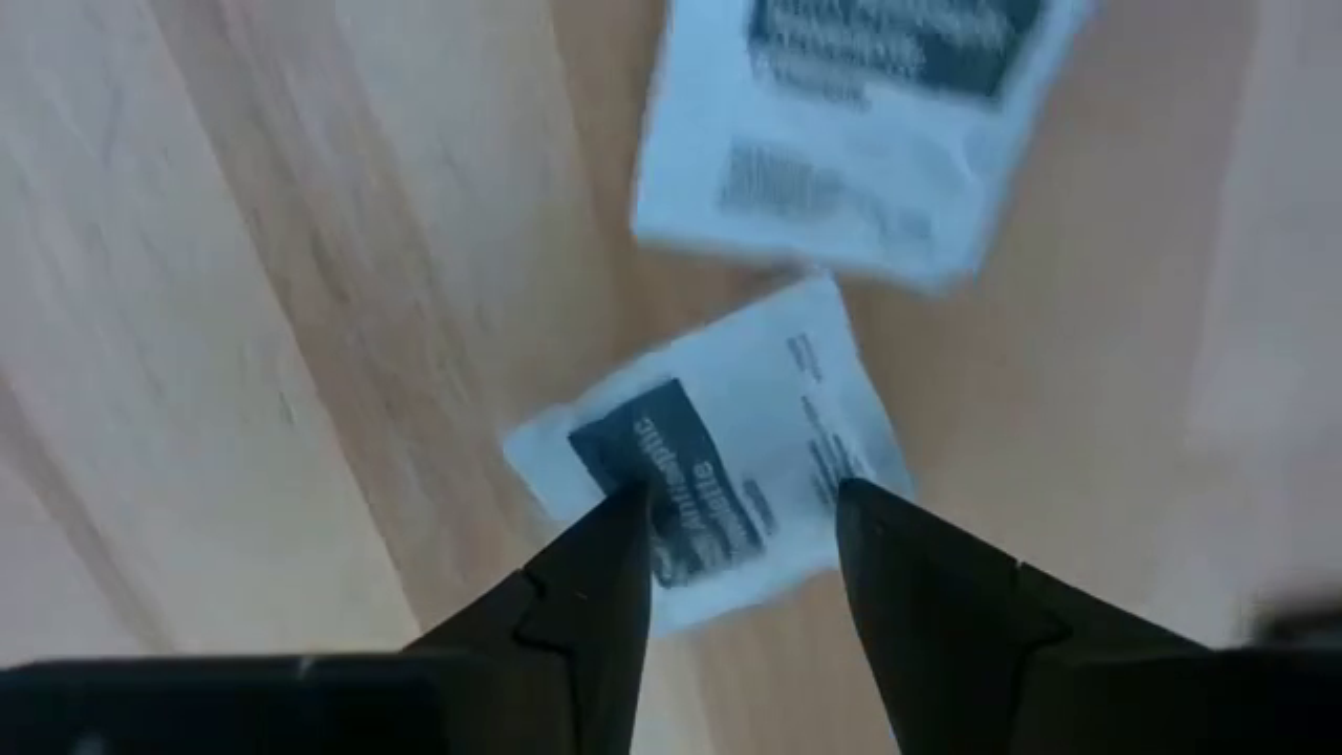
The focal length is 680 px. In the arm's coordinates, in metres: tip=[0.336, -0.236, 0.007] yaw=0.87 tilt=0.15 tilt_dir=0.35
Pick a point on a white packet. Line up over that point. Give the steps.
White packet: at (739, 418)
Spot straight below the gripper: (739, 502)
Error right in the image ≈ -0.001 m
Error up in the image ≈ 0.015 m
Image right, in the arm's axes = (cos(yaw), sin(yaw)) = (cos(0.87), sin(0.87)) = (0.645, 0.764)
Image up, in the arm's axes = (-sin(yaw), cos(yaw)) = (-0.764, 0.645)
Move = error right × image right + error up × image up = -0.001 × (0.645, 0.764) + 0.015 × (-0.764, 0.645) = (-0.012, 0.009) m
Goal = tip + move = (0.336, -0.236) + (-0.012, 0.009) = (0.324, -0.227) m
Length of the move = √((-0.012)² + 0.009²) = 0.015 m
Lined up already (within 0.02 m)? 0.015 < 0.02, so yes
